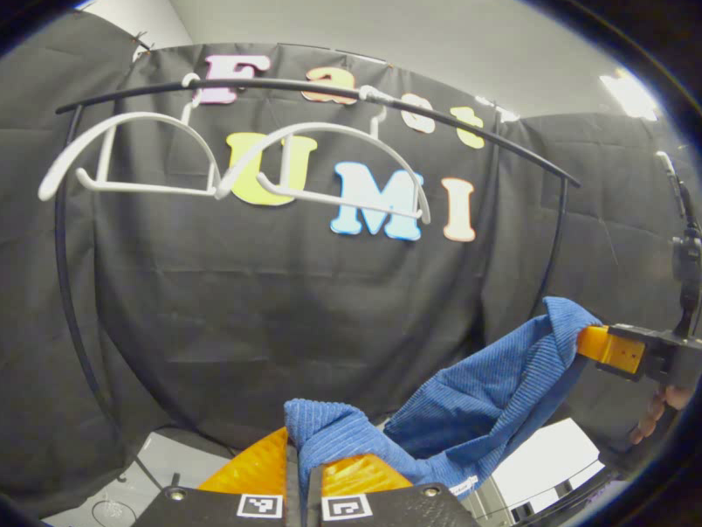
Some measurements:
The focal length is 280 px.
Tell me whether the point at (120, 156) is closer to the camera than the point at (512, 311). (Y/N) Y.
Can you tell how far the point at (191, 142) is from the camera? Round it. Answer in a sentence. The point at (191, 142) sits about 78 cm away.
How far is the point at (151, 238) to the point at (162, 430)? Round it. Tell me briefly. Just about 91 cm.
Is the point at (162, 430) less than 59 cm away from where the picture was taken? (Y/N) N.
How far is the point at (149, 468) from where the picture was taken? Round it. Tell me briefly. Looks like 53 cm.
What depth would a depth sensor at the camera report for the point at (347, 182)? Round it. Tell me briefly. Close to 97 cm.
